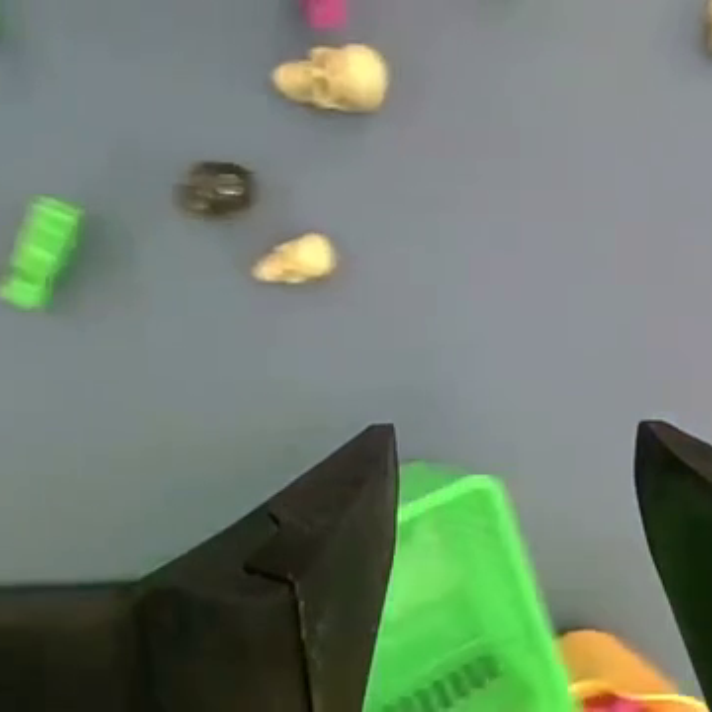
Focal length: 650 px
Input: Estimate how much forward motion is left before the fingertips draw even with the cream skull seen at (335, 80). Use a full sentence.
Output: Along where the gripper points, the separation between its tips and the cream skull seen at (335, 80) is 4.7 inches.
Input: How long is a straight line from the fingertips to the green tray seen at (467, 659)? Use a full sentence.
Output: From the fingertips, the distance to the green tray seen at (467, 659) comes to 7.3 inches.
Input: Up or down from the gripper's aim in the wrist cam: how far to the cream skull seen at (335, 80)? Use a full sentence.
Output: In the wrist camera image, the vertical offset of the cream skull seen at (335, 80) from the gripper's pointing line is 2.6 inches up.
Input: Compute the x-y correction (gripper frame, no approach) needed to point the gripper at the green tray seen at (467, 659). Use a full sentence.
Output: Aligning the claw with the green tray seen at (467, 659) in the gripper frame takes 0.2 inches left and 6.0 inches down.
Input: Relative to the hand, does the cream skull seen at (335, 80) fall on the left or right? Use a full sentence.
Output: The lateral correction needed for the cream skull seen at (335, 80) is to the left.
